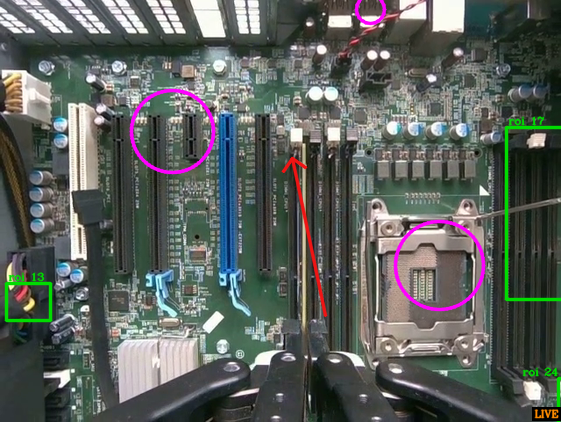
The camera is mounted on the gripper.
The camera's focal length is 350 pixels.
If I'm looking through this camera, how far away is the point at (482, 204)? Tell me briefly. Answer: 20.9 cm, roughly.
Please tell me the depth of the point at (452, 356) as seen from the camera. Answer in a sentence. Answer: Its depth is about 21.0 cm.
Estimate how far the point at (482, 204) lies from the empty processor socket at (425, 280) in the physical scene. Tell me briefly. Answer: 5.9 cm or so.
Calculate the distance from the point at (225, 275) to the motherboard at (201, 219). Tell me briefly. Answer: Somewhere around 3.7 cm.
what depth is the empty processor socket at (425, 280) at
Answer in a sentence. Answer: It's about 20.7 cm away.
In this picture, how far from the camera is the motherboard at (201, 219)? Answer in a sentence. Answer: It's about 20.5 cm away.
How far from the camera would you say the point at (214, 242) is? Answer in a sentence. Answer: That's 20.5 cm.
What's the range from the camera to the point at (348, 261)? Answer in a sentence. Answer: I'd say 20.5 cm.
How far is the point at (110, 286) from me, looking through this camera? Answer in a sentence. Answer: I'd say 20.4 cm.
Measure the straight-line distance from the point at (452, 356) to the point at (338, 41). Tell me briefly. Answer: Looks like 20.2 cm.
